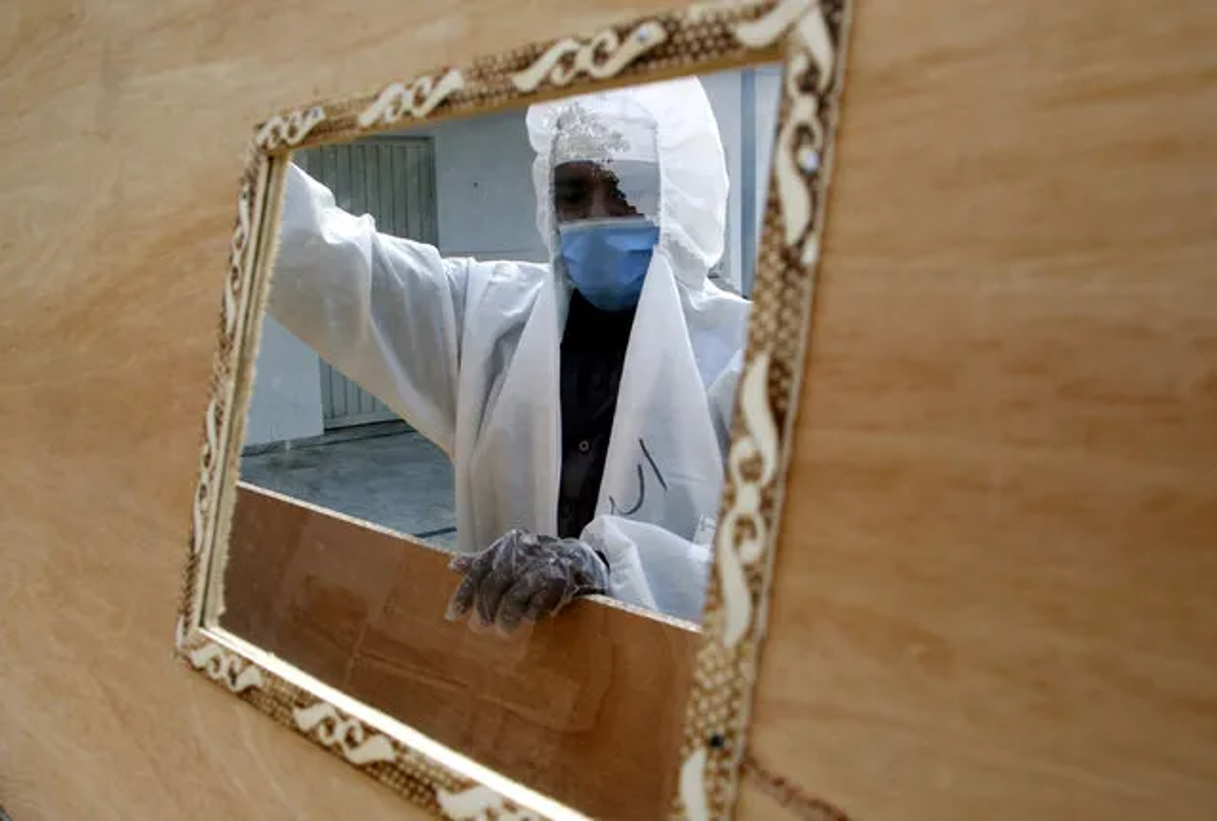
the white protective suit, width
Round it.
Approx. 65cm
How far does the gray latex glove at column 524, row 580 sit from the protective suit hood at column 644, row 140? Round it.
Approx. 73cm
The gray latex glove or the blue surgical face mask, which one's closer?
The gray latex glove
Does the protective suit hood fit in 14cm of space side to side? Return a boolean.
False
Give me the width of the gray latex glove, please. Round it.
Approx. 8cm
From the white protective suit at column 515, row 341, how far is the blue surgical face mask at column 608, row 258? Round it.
Approx. 18cm
